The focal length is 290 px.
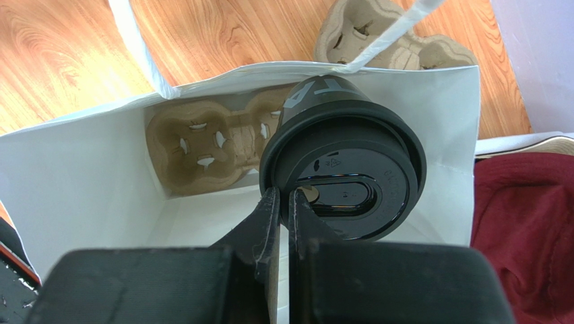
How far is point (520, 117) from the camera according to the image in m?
0.466

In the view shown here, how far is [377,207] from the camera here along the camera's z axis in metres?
0.150

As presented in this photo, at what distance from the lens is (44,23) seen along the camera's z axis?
321mm

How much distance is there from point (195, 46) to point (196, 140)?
0.117 metres

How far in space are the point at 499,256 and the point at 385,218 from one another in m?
0.232

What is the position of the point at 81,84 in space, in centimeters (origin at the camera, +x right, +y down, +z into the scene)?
(-24.0, -9.0, 34.0)

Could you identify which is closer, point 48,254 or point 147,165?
point 48,254

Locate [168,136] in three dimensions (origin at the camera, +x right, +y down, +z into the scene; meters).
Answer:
(-0.139, -0.029, 0.350)

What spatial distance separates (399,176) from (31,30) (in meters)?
0.411

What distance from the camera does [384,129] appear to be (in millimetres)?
141

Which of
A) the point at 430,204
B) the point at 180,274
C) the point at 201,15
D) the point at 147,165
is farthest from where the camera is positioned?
the point at 201,15

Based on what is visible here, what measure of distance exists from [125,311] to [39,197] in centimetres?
13.4

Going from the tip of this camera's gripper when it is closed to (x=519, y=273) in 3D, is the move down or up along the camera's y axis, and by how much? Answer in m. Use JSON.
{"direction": "down", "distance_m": 0.096}

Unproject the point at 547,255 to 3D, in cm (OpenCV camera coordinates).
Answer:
(26.5, 9.6, 28.9)

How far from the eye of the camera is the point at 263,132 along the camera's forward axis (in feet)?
1.240

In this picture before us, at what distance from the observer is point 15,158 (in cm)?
11.3

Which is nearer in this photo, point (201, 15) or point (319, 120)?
point (319, 120)

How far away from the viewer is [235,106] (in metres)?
0.366

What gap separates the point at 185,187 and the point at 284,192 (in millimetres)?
237

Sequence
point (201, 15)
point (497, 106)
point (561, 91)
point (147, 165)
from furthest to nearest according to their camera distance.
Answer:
1. point (497, 106)
2. point (561, 91)
3. point (201, 15)
4. point (147, 165)

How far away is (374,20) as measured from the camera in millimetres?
341

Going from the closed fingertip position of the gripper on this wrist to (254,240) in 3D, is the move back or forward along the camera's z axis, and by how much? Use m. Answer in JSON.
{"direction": "back", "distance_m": 0.069}

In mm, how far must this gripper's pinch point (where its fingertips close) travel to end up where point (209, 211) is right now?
180

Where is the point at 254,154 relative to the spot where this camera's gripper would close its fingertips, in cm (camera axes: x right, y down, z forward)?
(-3.5, -2.5, 20.9)

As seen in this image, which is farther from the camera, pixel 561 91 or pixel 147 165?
pixel 561 91

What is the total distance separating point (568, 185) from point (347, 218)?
296mm

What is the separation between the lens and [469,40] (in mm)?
421
